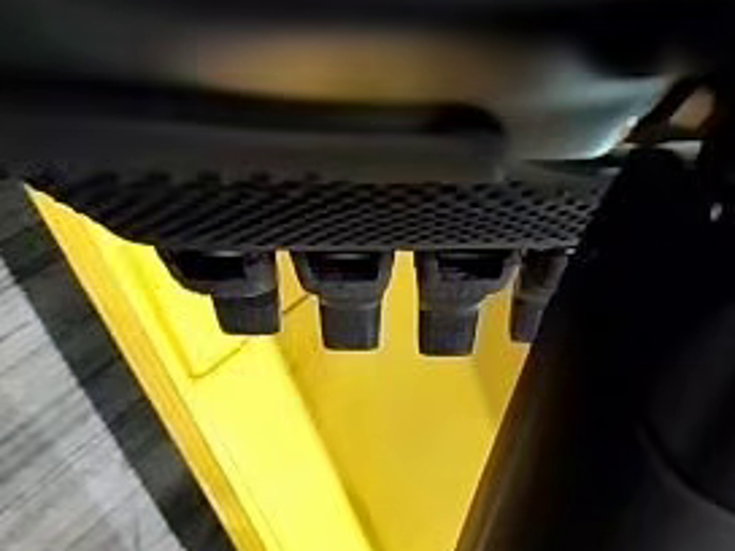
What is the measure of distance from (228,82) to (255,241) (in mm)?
45

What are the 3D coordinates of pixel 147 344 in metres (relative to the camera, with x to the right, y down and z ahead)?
(-0.167, 0.054, 0.638)

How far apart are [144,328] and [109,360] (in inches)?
7.25

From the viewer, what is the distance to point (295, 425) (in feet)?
2.360

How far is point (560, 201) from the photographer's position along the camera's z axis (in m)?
0.091

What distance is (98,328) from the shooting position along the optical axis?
785 mm

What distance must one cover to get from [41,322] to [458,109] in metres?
0.747

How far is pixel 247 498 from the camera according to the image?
26.69 inches

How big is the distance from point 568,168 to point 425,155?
0.023 meters

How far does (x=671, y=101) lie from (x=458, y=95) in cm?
1.5

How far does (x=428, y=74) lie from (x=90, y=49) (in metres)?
0.023

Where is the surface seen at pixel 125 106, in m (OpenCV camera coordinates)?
(-0.018, -0.012, 0.064)

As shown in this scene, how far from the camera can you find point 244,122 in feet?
0.210

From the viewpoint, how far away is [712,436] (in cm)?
6.1

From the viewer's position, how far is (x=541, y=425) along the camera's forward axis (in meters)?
0.074

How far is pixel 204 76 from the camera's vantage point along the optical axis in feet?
0.198

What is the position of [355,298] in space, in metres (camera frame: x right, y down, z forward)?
(-0.002, 0.005, 0.162)

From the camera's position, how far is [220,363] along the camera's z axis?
66.4cm
